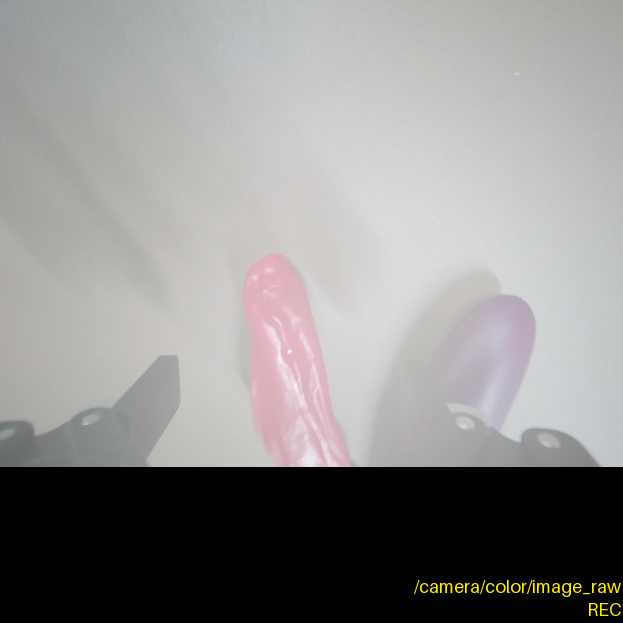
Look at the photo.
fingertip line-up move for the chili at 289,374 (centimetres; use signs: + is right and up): 0.0, 0.6
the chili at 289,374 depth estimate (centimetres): 15.8
